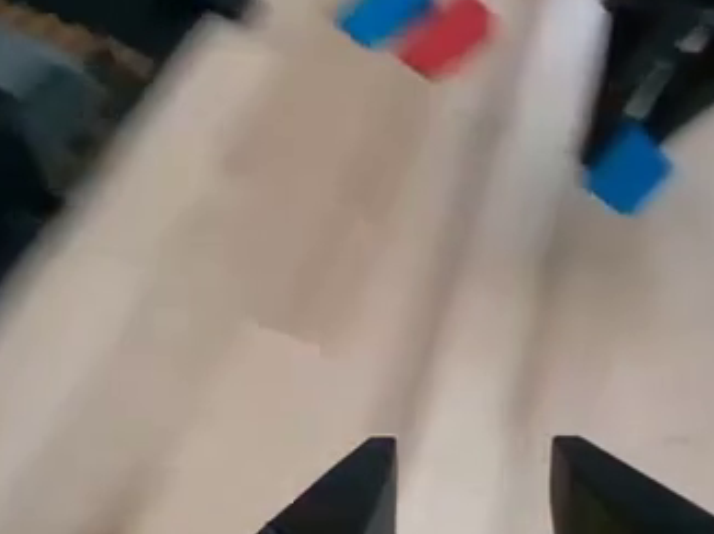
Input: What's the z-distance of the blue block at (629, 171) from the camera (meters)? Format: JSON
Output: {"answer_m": 0.325}
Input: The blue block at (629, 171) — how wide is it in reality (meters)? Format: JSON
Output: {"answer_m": 0.033}
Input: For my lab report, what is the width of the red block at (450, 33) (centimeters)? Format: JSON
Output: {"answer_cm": 3.5}
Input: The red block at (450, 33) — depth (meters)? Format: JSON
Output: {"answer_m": 0.436}
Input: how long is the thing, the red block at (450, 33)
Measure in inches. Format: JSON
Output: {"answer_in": 2.4}
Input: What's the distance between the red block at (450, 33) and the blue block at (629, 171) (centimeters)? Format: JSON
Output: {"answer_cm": 17.4}
